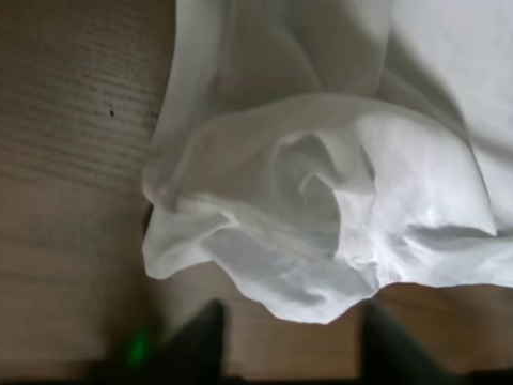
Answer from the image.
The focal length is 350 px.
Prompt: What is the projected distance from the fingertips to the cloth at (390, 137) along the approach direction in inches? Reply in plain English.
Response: 3.9 in ahead.

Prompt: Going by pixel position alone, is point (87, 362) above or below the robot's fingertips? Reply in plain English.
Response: Point (87, 362) appears below the robot's fingertips in the image.

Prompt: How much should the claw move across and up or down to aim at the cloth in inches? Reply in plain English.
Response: Roughly 2.1 in to the right and 0.8 in up.

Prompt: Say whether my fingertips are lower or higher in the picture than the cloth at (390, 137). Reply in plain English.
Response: In the picture, the fingertips appear lower than the cloth at (390, 137).

